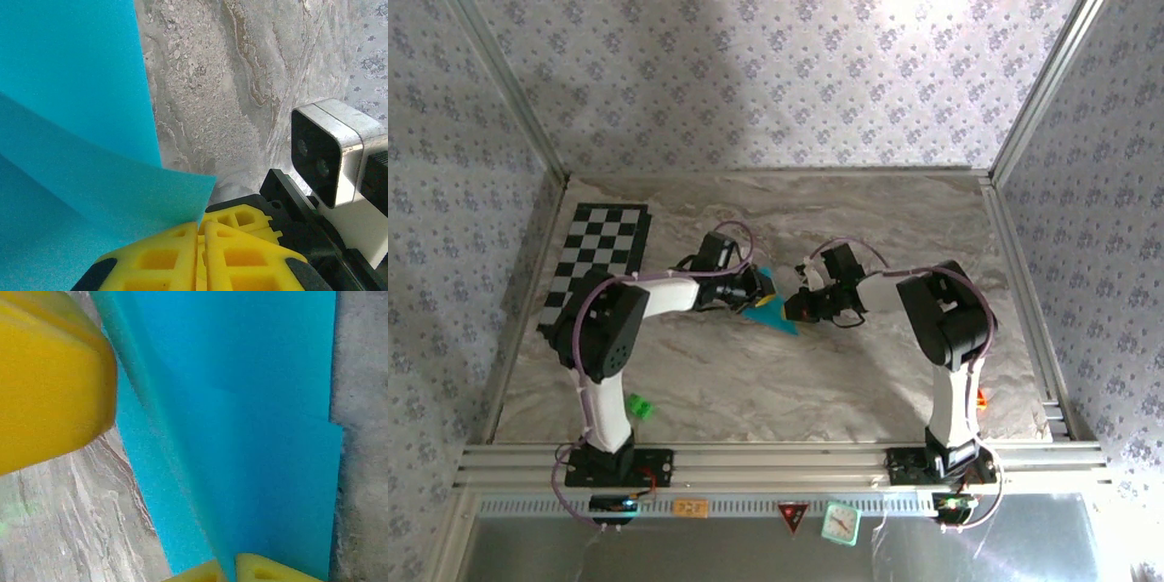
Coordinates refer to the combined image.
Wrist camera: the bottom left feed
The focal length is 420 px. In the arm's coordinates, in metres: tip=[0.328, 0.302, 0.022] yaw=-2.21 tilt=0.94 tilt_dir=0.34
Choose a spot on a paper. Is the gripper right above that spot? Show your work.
Paper: at (240, 344)
Spot straight below the gripper: (257, 569)
Gap right in the picture ≈ 0.014 m (measured parallel to the ground, though from here the point appears left of the landing spot)
Gap up in the picture ≈ 0.049 m
Picture right, in the arm's axes = (cos(yaw), sin(yaw)) = (cos(-2.21), sin(-2.21)) = (-0.597, -0.803)
Picture up, in the arm's axes = (-sin(yaw), cos(yaw)) = (0.803, -0.597)
Move = gap right × picture right + gap up × picture up = 0.014 × (-0.597, -0.803) + 0.049 × (0.803, -0.597) = (0.031, -0.040) m
Target = tip + move = (0.328, 0.302) + (0.031, -0.040) = (0.359, 0.262) m
Length of the move = √(0.031² + (-0.040)²) = 0.051 m
Lined up (within 0.02 m)? 0.051 ≥ 0.02, so no
